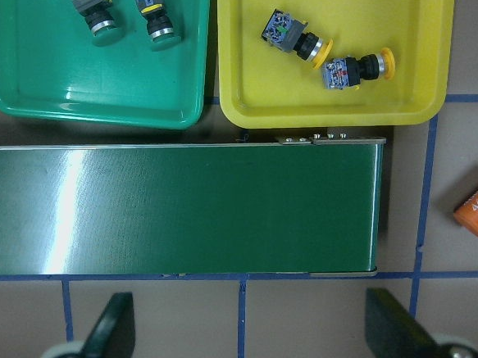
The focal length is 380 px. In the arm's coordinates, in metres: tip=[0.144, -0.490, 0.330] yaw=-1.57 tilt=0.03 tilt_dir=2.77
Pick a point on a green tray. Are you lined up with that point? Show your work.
Green tray: pixel (48, 71)
Going straight down, the gripper lands at: (232, 181)
Error right in the picture ≈ -0.221 m
Error up in the picture ≈ 0.130 m
Picture right, in the arm's axes = (cos(yaw), sin(yaw)) = (cos(-1.57), sin(-1.57)) = (0.001, -1.000)
Picture up, in the arm's axes = (-sin(yaw), cos(yaw)) = (1.000, 0.001)
Move = error right * picture right + error up * picture up = -0.221 * (0.001, -1.000) + 0.130 * (1.000, 0.001) = (0.130, 0.221) m
Goal = tip + move = (0.144, -0.490) + (0.130, 0.221) = (0.274, -0.269) m
Distance to move = sqrt(0.130^2 + 0.221^2) = 0.256 m
Lined up (within 0.02 m)? 0.256 >= 0.02, so no
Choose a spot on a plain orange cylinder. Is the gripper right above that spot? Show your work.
Plain orange cylinder: pixel (467, 214)
Going straight down, the gripper lands at: (232, 181)
Error right in the picture ≈ 0.301 m
Error up in the picture ≈ -0.061 m
Picture right, in the arm's axes = (cos(yaw), sin(yaw)) = (cos(-1.57), sin(-1.57)) = (0.001, -1.000)
Picture up, in the arm's axes = (-sin(yaw), cos(yaw)) = (1.000, 0.001)
Move = error right * picture right + error up * picture up = 0.301 * (0.001, -1.000) + (-0.061) * (1.000, 0.001) = (-0.061, -0.301) m
Goal = tip + move = (0.144, -0.490) + (-0.061, -0.301) = (0.083, -0.791) m
Distance to move = sqrt((-0.061)^2 + (-0.301)^2) = 0.307 m
Lined up (within 0.02 m)? 0.307 >= 0.02, so no
